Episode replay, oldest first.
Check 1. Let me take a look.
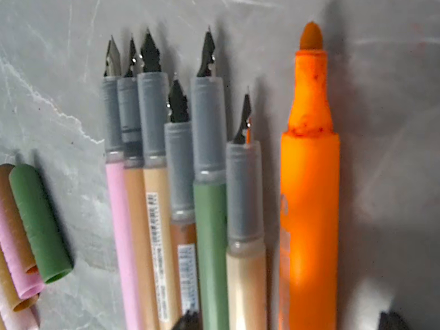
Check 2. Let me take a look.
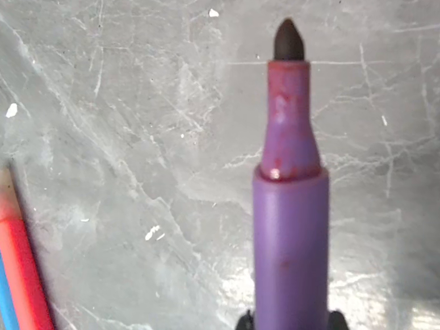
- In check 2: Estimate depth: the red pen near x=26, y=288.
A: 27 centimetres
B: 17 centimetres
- A
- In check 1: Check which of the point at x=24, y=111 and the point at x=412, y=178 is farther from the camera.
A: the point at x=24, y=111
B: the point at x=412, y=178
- A
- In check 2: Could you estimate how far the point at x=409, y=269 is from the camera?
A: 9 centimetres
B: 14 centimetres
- B
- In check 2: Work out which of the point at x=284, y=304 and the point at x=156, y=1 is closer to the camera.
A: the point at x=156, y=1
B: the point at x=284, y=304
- B
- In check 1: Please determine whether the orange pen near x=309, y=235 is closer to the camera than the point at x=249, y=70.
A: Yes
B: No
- A
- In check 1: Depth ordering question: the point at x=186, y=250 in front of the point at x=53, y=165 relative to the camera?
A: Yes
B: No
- A
